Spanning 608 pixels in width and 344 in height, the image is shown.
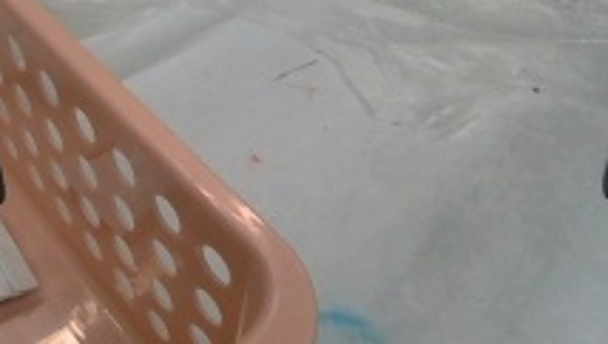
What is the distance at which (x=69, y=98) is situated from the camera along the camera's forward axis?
0.438 ft

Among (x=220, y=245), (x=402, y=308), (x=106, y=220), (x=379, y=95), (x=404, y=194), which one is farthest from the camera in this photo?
(x=379, y=95)

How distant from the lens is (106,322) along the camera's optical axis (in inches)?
6.93

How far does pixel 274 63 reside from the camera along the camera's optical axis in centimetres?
26.0

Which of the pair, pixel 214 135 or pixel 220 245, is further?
pixel 214 135

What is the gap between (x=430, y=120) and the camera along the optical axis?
0.830 feet

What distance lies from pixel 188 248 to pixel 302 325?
1.37 inches

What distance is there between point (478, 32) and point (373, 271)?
0.14 meters

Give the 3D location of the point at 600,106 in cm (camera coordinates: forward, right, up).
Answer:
(27.5, 13.0, 2.9)

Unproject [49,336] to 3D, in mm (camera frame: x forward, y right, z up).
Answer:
(171, -70, -45)

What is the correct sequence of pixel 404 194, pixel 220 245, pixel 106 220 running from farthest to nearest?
pixel 404 194 > pixel 106 220 > pixel 220 245

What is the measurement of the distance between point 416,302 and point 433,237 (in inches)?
1.04

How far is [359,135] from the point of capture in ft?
0.79

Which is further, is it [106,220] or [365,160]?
[365,160]

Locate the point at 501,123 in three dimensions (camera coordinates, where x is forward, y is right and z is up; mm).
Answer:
(259, 81, 20)

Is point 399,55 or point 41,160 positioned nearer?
point 41,160

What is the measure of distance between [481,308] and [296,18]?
0.487 feet

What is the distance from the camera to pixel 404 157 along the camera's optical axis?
0.783 ft

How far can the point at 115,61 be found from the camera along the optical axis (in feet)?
0.81

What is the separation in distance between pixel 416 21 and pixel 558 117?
3.02 inches

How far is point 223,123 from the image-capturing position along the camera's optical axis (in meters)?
0.23

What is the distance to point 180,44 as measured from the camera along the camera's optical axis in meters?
0.26

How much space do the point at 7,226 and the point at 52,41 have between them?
83 millimetres
